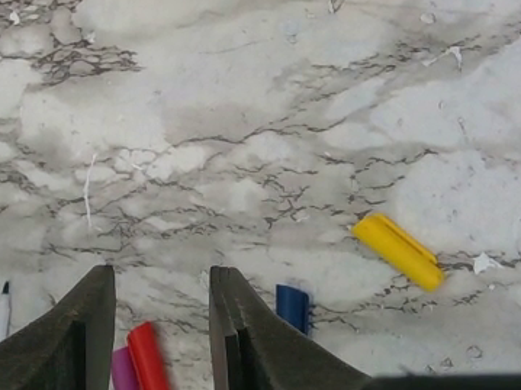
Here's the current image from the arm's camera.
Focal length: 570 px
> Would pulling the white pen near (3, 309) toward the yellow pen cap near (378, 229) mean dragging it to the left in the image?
no
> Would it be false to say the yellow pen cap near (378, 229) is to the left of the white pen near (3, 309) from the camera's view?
yes
